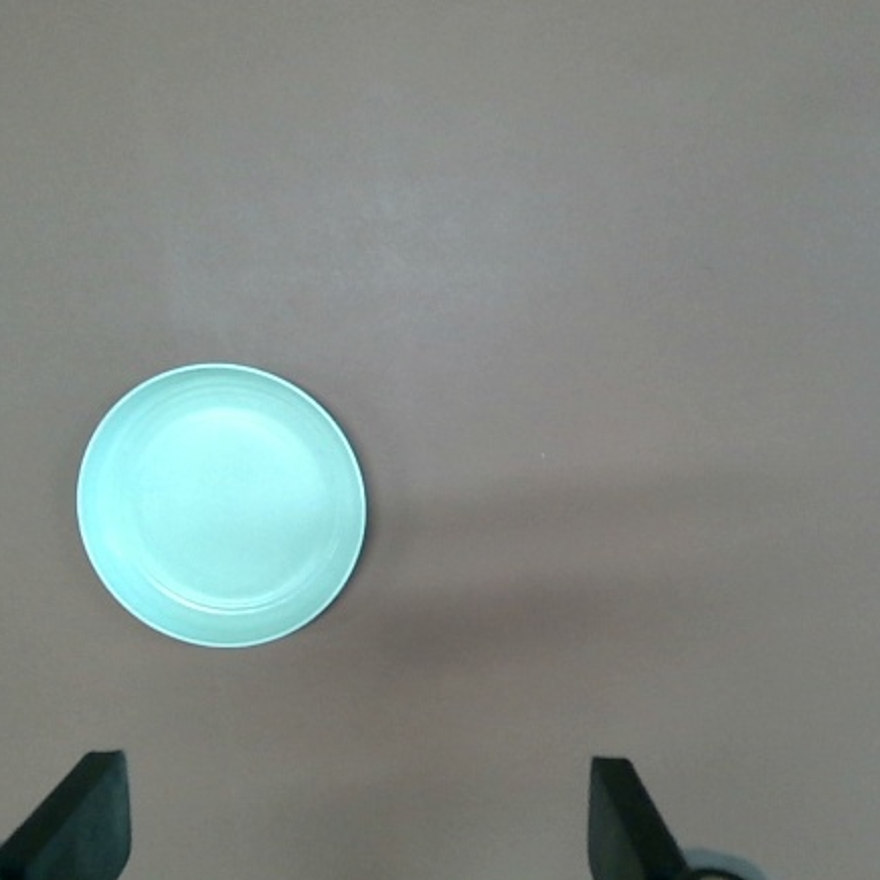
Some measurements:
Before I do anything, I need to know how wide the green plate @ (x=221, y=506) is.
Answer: About 20.0 centimeters.
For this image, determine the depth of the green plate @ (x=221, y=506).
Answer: Its depth is about 55.6 centimeters.
